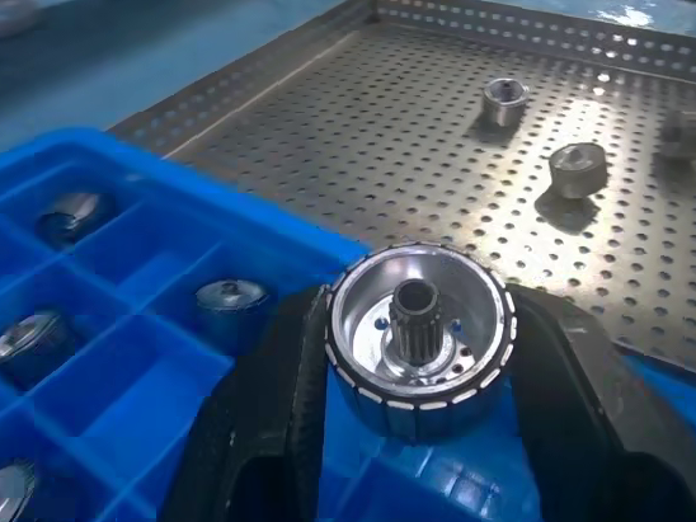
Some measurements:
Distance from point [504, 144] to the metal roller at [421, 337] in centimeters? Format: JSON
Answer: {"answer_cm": 31.6}
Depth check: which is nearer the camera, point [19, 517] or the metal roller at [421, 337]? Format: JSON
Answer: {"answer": "metal roller at [421, 337]"}
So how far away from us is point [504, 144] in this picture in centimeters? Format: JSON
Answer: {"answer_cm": 37.0}
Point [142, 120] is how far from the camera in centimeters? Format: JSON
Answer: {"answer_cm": 34.1}
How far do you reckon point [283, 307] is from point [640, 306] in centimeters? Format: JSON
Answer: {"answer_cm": 22.2}
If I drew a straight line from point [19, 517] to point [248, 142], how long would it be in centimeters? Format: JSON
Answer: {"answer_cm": 27.9}
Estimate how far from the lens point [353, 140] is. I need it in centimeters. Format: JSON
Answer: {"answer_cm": 37.7}
